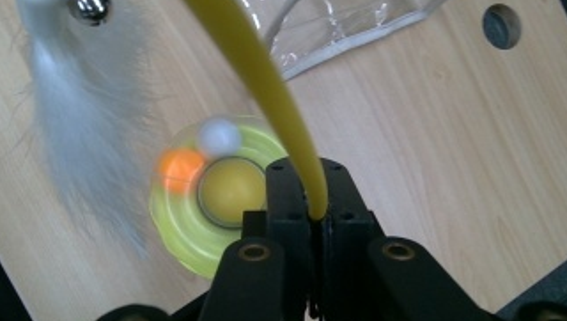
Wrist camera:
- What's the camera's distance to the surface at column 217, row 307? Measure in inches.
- 2.3 inches
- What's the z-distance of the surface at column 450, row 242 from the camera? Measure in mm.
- 384 millimeters
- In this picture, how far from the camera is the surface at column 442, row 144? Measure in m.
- 0.388 meters
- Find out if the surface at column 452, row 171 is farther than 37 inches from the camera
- nope
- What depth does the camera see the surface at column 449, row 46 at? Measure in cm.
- 39.7 centimeters
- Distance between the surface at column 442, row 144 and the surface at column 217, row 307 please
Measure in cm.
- 37.2 centimeters
